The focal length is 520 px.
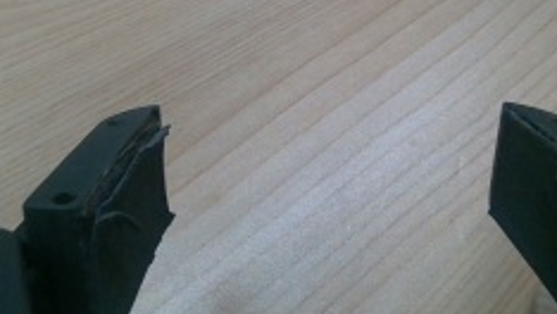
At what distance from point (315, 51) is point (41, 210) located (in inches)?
5.63

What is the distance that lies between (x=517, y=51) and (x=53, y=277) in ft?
0.607

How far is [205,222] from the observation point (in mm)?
165

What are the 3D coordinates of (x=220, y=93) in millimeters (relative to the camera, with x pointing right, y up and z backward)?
(-21, 23, -185)

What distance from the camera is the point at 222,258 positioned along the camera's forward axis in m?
0.161

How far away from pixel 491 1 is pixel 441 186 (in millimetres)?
89

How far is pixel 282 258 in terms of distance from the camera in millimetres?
161

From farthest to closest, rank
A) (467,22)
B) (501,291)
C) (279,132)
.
(467,22) > (279,132) > (501,291)

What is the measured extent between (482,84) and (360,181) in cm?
6.2

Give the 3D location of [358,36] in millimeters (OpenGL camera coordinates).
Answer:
(31, 47, -198)

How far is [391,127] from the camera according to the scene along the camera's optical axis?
7.15 inches

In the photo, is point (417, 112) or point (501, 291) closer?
point (501, 291)

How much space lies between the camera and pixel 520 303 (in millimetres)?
158

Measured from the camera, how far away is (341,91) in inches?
7.38

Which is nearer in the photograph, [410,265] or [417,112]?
[410,265]

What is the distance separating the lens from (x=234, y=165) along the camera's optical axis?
0.570ft

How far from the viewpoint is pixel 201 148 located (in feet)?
0.577

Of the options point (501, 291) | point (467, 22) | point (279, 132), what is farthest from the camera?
point (467, 22)

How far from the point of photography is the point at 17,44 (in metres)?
0.192

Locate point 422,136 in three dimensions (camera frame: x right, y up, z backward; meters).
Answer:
(0.050, 0.007, -0.180)

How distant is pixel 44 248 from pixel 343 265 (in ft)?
0.347
